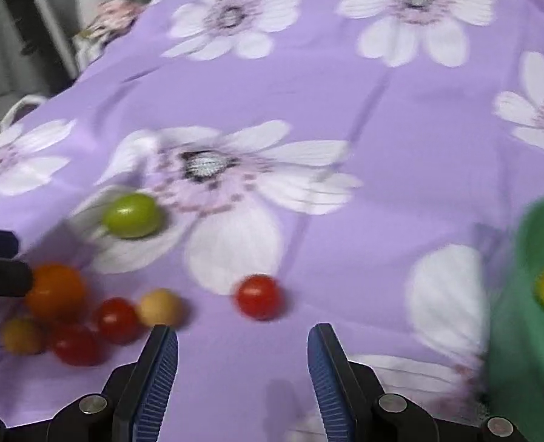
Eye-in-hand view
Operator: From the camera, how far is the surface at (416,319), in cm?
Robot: It's 20.3 centimetres away.
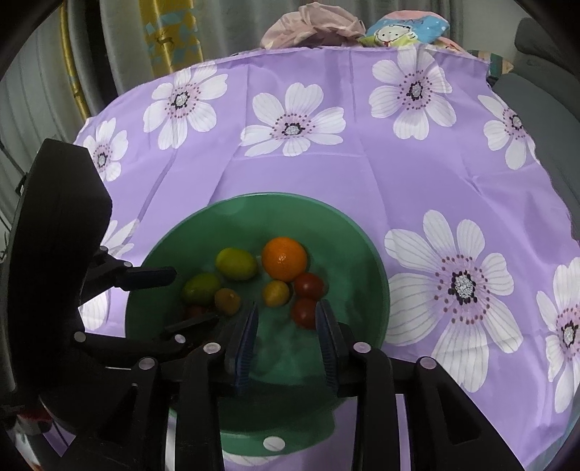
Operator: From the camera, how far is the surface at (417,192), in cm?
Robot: It's 31.8 centimetres away.
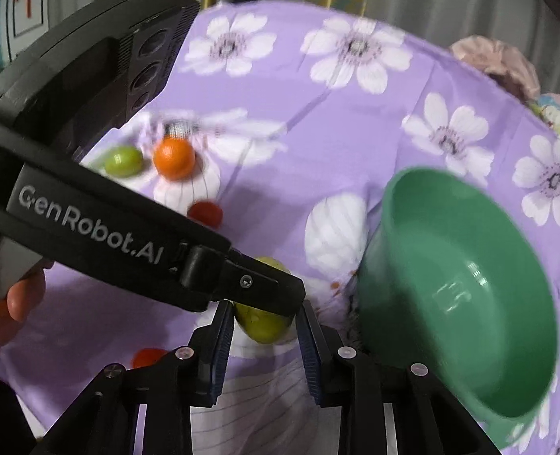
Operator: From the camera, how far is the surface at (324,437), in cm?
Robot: It's 9.5 centimetres away.
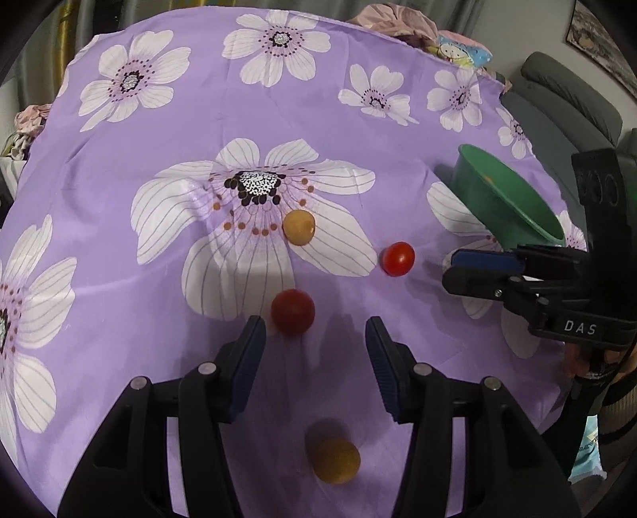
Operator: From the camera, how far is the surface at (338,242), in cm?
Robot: It's 20.9 centimetres away.
